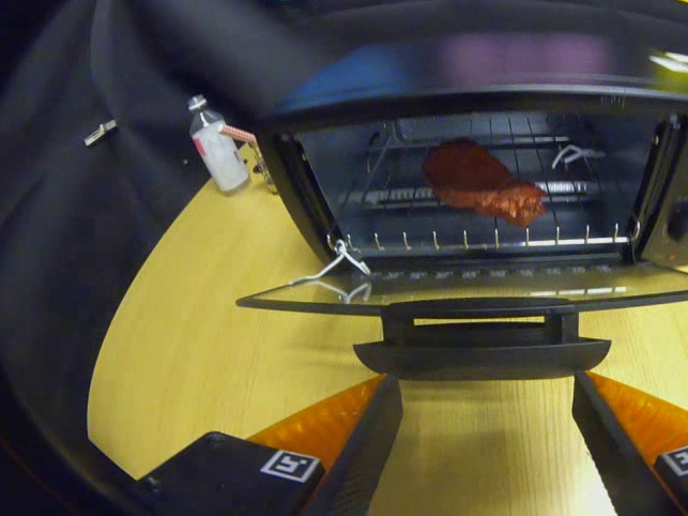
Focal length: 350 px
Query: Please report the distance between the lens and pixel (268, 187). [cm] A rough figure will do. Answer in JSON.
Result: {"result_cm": 52}
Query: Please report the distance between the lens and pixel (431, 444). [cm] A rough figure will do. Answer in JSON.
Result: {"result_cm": 21}
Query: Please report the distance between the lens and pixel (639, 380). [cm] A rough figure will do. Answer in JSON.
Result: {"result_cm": 17}
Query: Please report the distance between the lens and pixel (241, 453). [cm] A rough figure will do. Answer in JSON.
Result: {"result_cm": 9}
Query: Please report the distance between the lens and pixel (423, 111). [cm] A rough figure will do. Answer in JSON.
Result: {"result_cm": 17}
